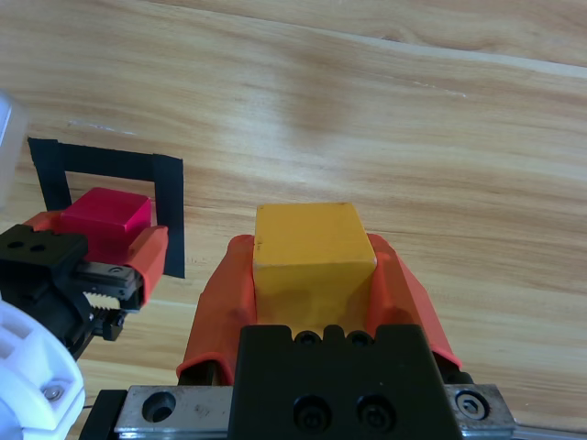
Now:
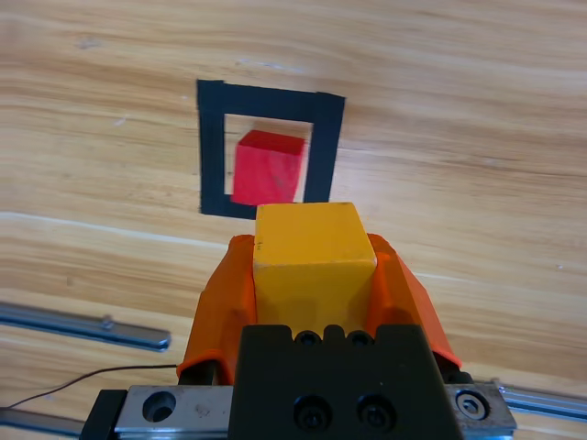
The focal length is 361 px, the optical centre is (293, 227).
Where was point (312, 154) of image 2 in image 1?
[158, 210]
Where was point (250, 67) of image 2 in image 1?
[82, 128]
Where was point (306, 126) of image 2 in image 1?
[149, 184]
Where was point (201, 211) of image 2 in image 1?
hidden
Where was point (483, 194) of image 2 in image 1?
hidden
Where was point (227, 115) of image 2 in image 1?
[66, 173]
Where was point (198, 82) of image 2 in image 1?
[29, 140]
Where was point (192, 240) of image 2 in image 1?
hidden
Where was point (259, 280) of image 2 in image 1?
moved
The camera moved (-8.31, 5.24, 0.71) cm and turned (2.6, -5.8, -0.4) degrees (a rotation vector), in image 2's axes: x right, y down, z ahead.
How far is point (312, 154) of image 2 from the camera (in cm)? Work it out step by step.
In image 1: (158, 210)
Lens distortion: small
Corrected for the turn = (158, 210) rotated by (-2.6, 5.8, 0.4) degrees = (198, 226)
Shift in x = 198 - 312 = -114 px
Pixels from centre = 198 - 293 = -95 px
Depth = (focal length * move right - pixels from centre * move ahead) / shift = (361 * (-8.31) - (-95) * 0.71) / (-114) = (-2999.91 - (-67.45)) / (-114) = -2932.46 / (-114) = 25.7 cm
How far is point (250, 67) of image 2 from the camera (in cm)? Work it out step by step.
In image 1: (82, 128)
Lens distortion: small
Corrected for the turn = (82, 128) rotated by (-2.6, 5.8, 0.4) degrees = (131, 149)
Shift in x = 131 - 250 = -119 px
Pixels from centre = 131 - 293 = -162 px
Depth = (focal length * move right - pixels from centre * move ahead) / shift = (361 * (-8.31) - (-162) * 0.71) / (-119) = (-2999.91 - (-115.02)) / (-119) = -2884.89 / (-119) = 24.2 cm
